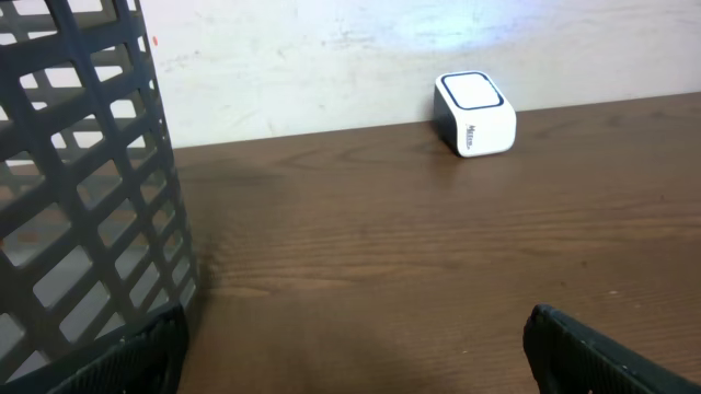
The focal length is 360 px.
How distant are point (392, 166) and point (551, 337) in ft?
1.385

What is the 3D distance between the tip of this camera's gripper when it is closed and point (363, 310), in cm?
21.3

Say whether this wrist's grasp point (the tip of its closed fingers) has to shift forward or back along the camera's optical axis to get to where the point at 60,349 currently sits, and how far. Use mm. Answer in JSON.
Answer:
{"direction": "forward", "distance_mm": 50}

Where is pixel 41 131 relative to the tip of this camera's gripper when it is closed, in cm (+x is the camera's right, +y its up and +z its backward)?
(-11.5, 5.8, -3.6)

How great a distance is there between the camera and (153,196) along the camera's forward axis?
0.206 m

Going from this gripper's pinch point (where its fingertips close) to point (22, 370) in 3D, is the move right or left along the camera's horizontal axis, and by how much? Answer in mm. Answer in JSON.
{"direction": "left", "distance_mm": 122}

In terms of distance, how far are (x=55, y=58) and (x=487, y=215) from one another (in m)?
0.381

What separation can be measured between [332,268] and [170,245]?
0.152m

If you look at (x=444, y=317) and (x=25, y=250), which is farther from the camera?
(x=444, y=317)

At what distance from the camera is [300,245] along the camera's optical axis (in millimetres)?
372

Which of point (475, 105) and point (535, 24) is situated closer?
point (475, 105)

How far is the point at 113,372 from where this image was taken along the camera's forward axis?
0.233ft

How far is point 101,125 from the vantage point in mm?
160

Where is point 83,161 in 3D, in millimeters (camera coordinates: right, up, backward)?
(-115, 15, -151)

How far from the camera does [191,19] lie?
0.498 metres

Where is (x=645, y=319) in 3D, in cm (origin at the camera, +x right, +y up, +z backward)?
(22.9, -9.5, -27.5)

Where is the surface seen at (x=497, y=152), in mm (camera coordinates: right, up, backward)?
(210, 65, -515)

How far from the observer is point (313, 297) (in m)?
0.314

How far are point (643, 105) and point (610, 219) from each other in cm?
40.2

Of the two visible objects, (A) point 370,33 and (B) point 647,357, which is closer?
(B) point 647,357

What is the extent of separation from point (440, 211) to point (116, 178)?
12.52 inches

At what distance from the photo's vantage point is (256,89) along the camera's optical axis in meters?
0.561

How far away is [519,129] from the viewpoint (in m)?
0.576

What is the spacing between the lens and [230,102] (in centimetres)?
56.7

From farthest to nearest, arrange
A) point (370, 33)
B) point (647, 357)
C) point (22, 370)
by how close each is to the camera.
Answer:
point (370, 33), point (647, 357), point (22, 370)

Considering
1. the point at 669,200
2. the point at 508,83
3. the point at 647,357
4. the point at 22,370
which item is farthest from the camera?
the point at 508,83

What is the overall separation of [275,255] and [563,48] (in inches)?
22.60
